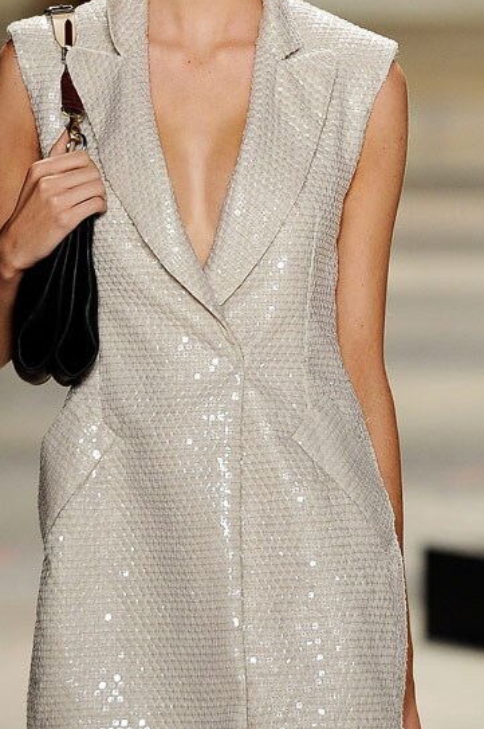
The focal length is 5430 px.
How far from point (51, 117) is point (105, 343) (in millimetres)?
287

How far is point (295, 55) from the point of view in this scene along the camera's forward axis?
5.82m

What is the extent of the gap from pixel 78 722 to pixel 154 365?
37 centimetres

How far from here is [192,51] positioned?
19.2 ft

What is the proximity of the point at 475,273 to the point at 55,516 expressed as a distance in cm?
2422

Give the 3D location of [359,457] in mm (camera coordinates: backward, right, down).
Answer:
(-5724, 124, 98)

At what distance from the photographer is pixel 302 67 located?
19.0 ft

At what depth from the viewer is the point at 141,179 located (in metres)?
5.62

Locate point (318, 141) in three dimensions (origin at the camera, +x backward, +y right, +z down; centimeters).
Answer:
(-573, 8, -24)

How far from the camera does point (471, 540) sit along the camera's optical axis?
1365 cm

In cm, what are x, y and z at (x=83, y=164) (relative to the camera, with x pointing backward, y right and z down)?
(-555, -16, -20)

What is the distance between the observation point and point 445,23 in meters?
51.0

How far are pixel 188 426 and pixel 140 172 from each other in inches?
10.9

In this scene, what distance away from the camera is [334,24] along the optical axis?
19.4ft

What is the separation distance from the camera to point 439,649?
527 inches

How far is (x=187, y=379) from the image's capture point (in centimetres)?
557

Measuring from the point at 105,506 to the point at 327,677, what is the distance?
0.95ft

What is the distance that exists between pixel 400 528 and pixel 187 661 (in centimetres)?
36
